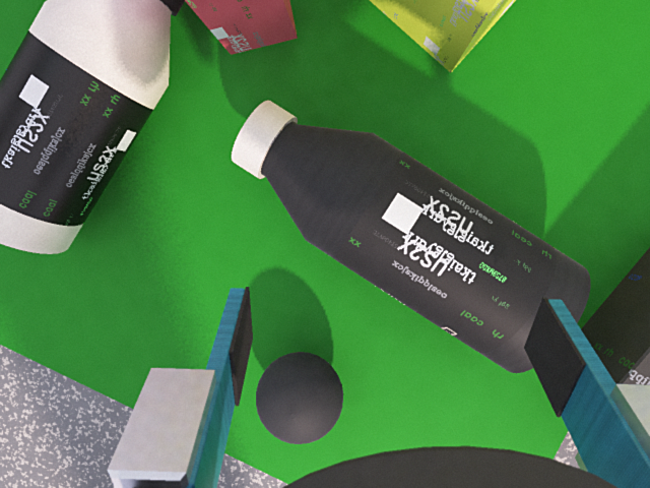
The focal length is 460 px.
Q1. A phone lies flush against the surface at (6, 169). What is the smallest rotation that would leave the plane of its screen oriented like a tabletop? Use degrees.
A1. 15 degrees

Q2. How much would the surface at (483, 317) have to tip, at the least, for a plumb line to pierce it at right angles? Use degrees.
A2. 27 degrees

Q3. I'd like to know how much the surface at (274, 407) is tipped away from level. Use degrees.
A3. 26 degrees

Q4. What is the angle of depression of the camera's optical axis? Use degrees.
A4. 84 degrees

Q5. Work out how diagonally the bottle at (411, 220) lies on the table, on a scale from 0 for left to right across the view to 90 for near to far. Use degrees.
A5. 33 degrees

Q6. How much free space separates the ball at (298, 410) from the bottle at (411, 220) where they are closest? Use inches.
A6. 1.7 in

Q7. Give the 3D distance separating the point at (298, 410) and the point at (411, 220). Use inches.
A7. 3.6 in

